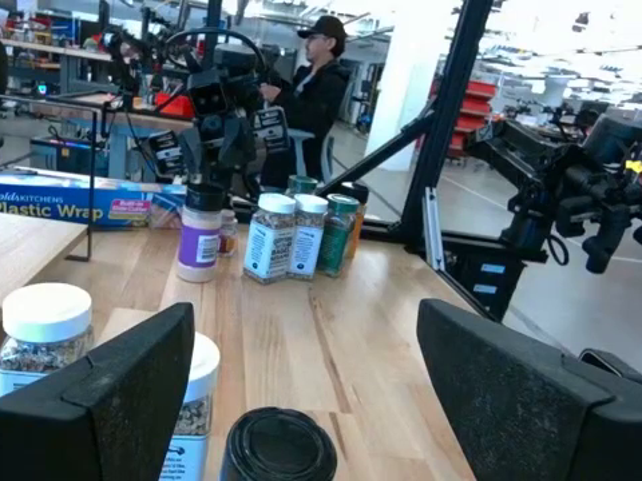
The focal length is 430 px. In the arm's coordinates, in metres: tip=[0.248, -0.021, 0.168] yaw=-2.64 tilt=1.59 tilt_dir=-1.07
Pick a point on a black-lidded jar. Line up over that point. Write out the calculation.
Black-lidded jar: at (277, 448)
Going straight down, the gripper lands: below the picture
Gap right in the picture ≈ 0.010 m
Gap up in the picture ≈ 0.052 m
Picture right, in the arm's axes = (cos(yaw), sin(yaw)) = (cos(-2.64), sin(-2.64)) = (-0.877, -0.481)
Picture up, in the arm's axes = (-sin(yaw), cos(yaw)) = (0.481, -0.877)
Move = gap right × picture right + gap up × picture up = 0.010 × (-0.877, -0.481) + 0.052 × (0.481, -0.877) = (0.016, -0.050) m
New position = tip + move = (0.248, -0.021) + (0.016, -0.050) = (0.264, -0.071) m
Length of the move = √(0.016² + (-0.050)²) = 0.052 m
Lined up before moving (within 0.02 m)? 0.052 ≥ 0.02, so no
